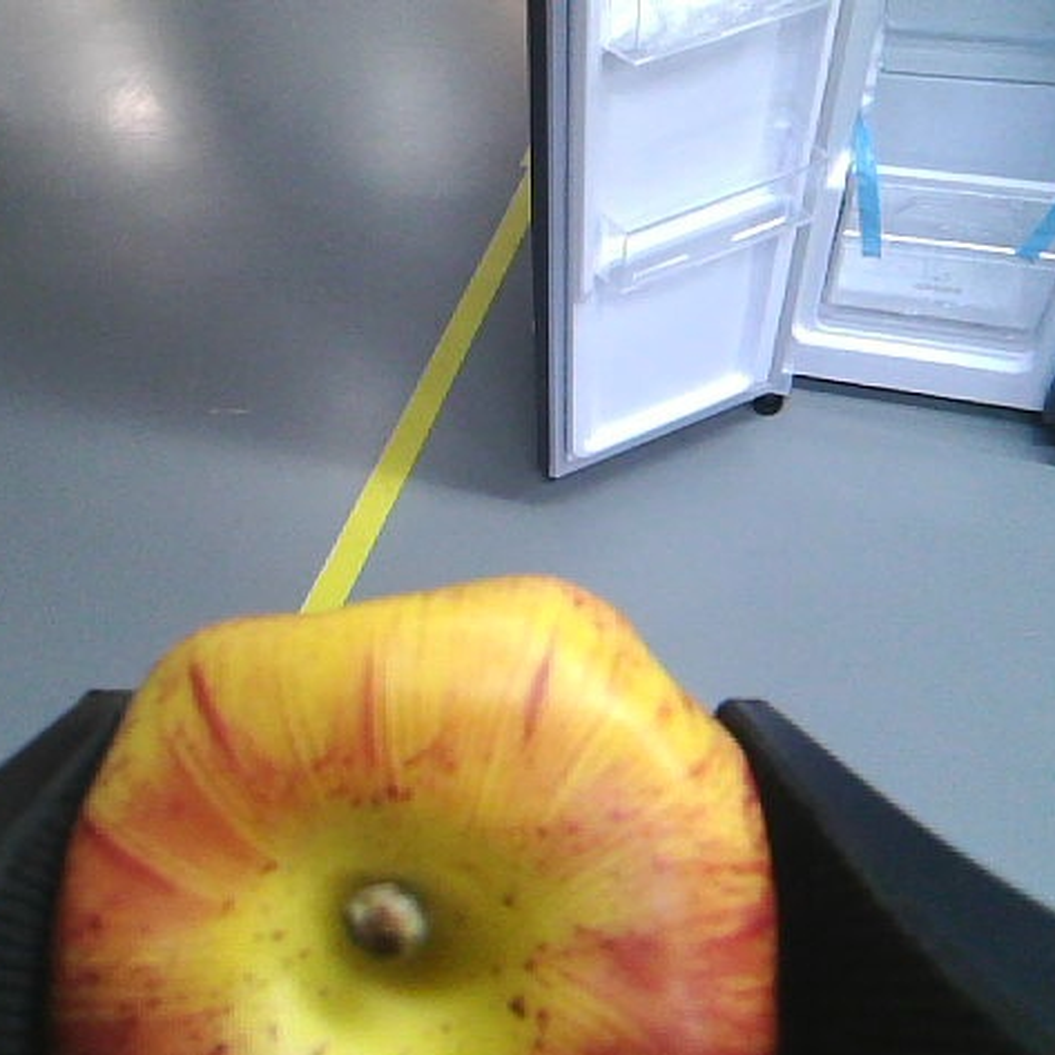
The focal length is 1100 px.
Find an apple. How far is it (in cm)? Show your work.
Pixel: (431, 830)
Edge pixels: (76, 824), (761, 824)
Apparent size = 761 - 76 = 685 px
True size ~ 5.8 cm
Depth = focal length * true size / apparent size = 1100 * 5.8 / 685 = 9.3 cm
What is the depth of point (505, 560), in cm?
152.8
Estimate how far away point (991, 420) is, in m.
1.619
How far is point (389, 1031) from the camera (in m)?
0.089
